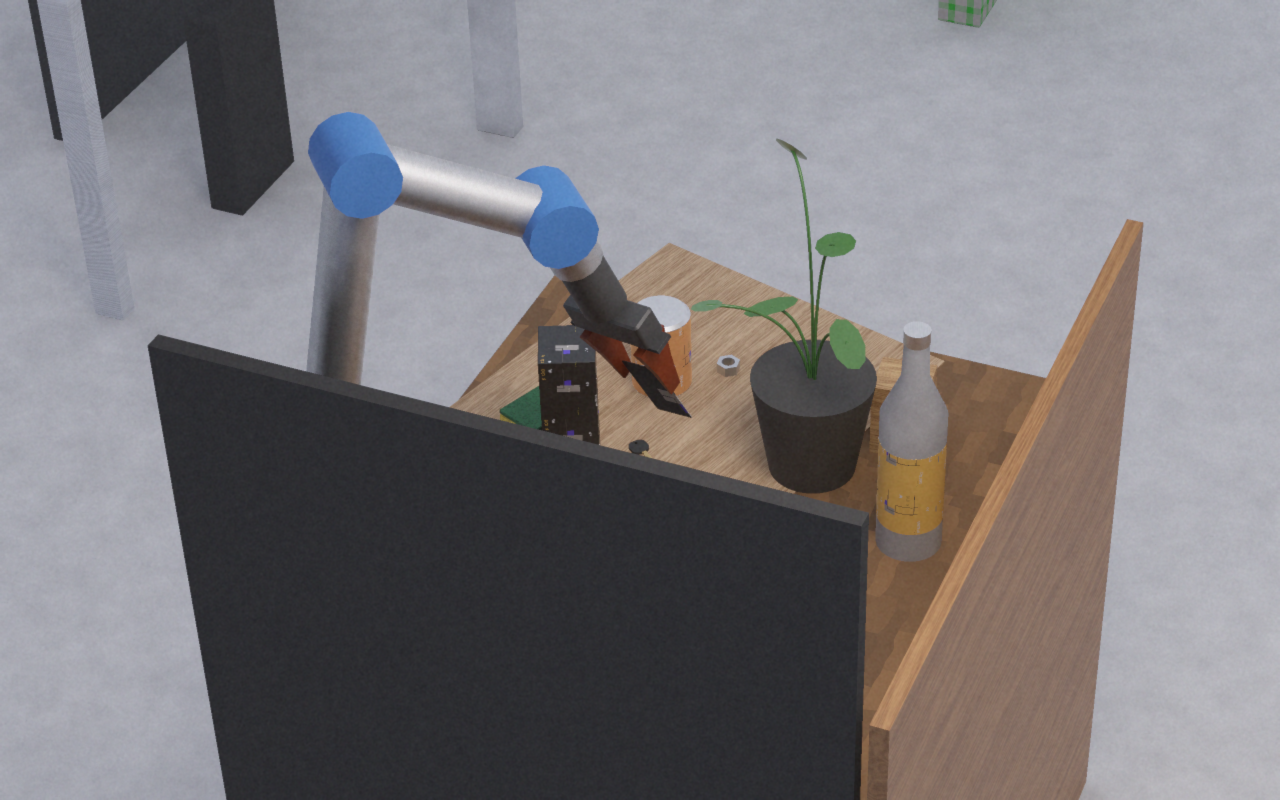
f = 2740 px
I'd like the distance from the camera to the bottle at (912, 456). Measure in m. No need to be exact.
3.0 metres.
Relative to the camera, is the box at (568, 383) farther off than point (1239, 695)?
No.
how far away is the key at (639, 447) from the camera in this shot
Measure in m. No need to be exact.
3.3 metres.
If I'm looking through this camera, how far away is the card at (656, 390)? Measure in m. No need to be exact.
3.0 metres.
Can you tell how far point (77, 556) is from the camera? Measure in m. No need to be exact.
4.2 metres.
